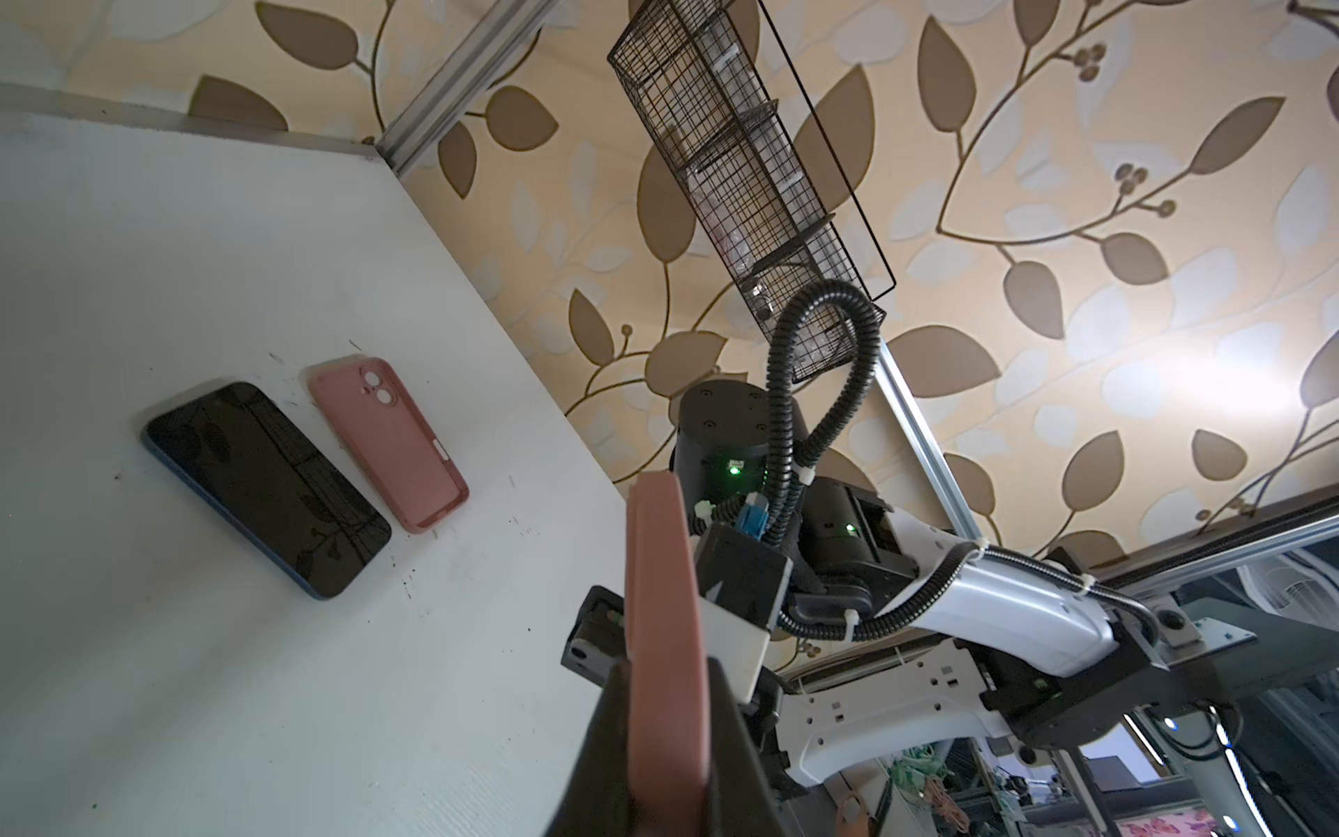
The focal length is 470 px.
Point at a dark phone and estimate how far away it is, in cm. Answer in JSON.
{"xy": [225, 440], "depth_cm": 30.6}
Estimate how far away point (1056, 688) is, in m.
0.353
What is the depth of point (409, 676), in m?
0.342
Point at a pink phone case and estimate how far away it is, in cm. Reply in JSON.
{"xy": [369, 408], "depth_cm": 41.0}
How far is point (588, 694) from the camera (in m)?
0.478
